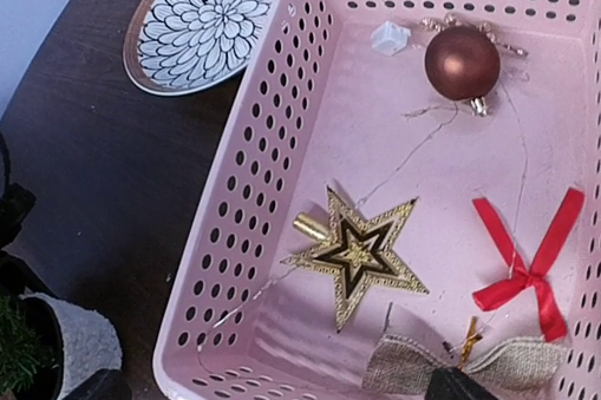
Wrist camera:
**Question:** Considering the pink basket at column 254, row 175 and the brown ball at column 463, row 61, which is closer to the gripper's fingertip position?
**Answer:** pink basket

**Question:** Which way — left or right — should the gripper slide to avoid the burlap bow at column 478, row 361?
**Answer:** left

**Question:** Is the gripper located left or right of the red bow at column 529, row 280 in the camera view?
**Answer:** left

**Question:** In the camera's frame, what displacement brings the brown ball at column 463, row 61 to where the gold star at column 357, row 254 is? Give left/right, up/down and forward/back. Answer in mm. Count right and down and forward as positive.
**Answer:** -59, 115, 34

**Question:** In the image, is the red bow at column 529, row 280 down or up with respect to the pink basket at column 254, row 175?
**Answer:** down

